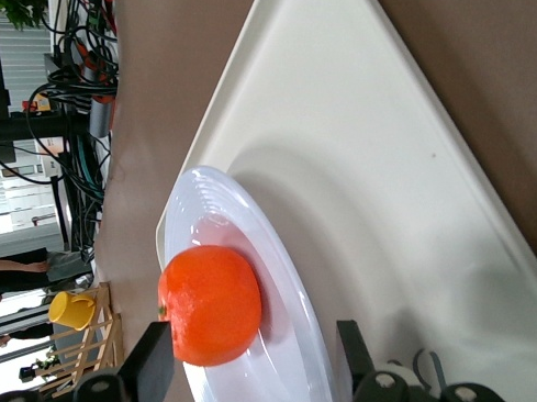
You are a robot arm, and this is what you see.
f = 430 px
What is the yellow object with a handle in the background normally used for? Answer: It is a mug, normally used for holding drinks.
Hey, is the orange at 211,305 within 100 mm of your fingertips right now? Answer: Yes.
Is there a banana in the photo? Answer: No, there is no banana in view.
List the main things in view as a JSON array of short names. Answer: ["orange-red round fruit", "white plate", "white tray", "brown table", "yellow mug", "wooden rack", "black cables", "black gripper fingers"]
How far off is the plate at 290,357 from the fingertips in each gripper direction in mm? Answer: Right: 16 mm; down: 48 mm; forward: 71 mm.
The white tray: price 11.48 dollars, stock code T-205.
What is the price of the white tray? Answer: 11.48 dollars
